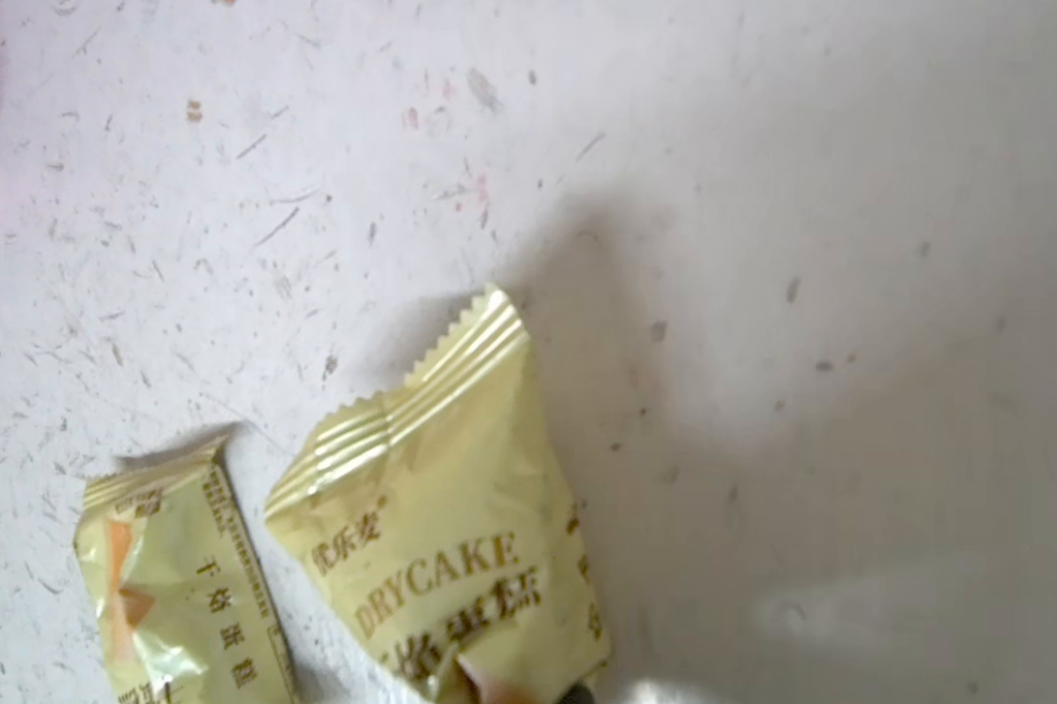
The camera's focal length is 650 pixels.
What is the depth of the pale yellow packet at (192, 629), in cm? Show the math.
True span ≈ 4.0 cm
Opposite edges: (104, 656), (271, 606)
Span in the image = √((271 - 104)² + (656 - 606)²) = 174 px
Depth = focal length · true span / span in the image = 650 · 4.0 / 174 = 14.9 cm
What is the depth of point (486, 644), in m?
0.086
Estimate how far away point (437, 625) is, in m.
0.086
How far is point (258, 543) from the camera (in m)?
0.152
